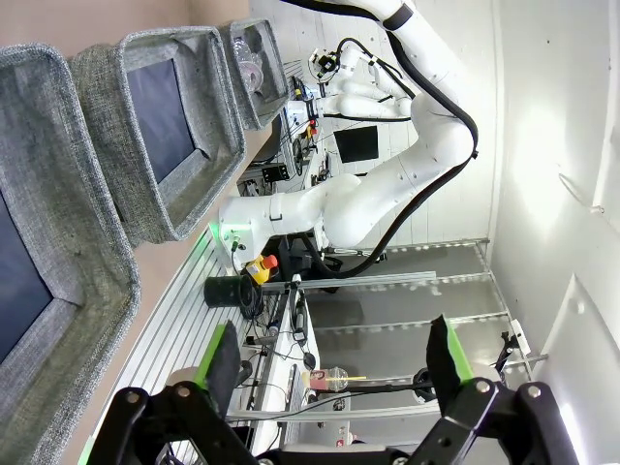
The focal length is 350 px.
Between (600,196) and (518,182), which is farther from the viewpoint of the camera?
(518,182)

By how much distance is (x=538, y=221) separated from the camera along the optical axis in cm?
251.9

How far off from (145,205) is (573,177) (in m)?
2.515

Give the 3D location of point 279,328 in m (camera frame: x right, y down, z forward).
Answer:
(-0.112, 0.297, 1.115)

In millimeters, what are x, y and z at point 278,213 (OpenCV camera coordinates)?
(-92, -63, 907)

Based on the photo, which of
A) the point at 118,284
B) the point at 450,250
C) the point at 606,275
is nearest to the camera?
the point at 118,284

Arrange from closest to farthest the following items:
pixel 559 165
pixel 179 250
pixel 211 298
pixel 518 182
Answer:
pixel 179 250 → pixel 211 298 → pixel 559 165 → pixel 518 182

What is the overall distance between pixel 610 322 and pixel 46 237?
2.417m

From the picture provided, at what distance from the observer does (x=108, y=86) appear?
9.79 inches

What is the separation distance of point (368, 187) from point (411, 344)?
2.684 meters

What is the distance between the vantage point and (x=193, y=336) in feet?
2.464

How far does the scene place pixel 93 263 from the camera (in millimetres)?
265

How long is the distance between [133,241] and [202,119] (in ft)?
0.881

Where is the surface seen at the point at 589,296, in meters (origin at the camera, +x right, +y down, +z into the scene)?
(1.824, 0.392, 1.792)

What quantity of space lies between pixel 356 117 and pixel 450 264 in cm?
253.5

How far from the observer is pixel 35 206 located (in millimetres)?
226

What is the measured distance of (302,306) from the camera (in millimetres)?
1317

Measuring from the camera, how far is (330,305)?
3734 millimetres

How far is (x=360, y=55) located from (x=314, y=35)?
170.5 centimetres

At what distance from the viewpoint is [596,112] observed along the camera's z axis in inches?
59.20

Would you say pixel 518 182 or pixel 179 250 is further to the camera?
pixel 518 182

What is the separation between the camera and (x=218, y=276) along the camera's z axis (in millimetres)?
921

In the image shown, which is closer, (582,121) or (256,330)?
(256,330)
